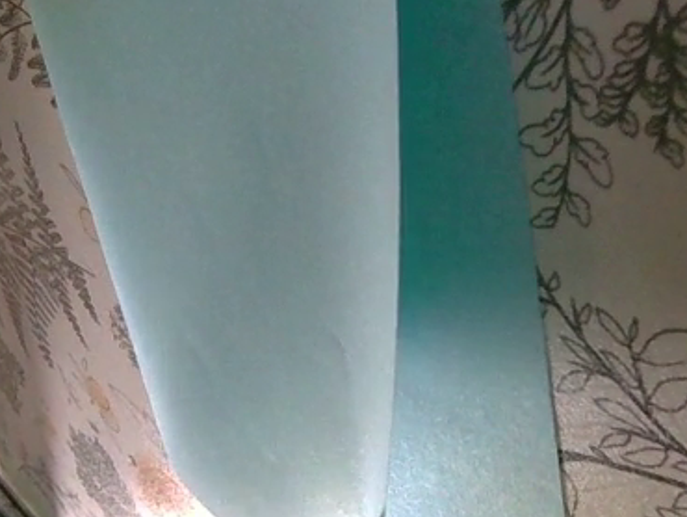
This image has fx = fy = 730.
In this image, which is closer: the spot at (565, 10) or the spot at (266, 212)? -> The spot at (565, 10).
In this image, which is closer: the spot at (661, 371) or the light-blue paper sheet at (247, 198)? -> The spot at (661, 371).
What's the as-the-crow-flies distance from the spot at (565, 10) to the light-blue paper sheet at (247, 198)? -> 6 centimeters.
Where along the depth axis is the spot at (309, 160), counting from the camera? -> 9 centimeters.
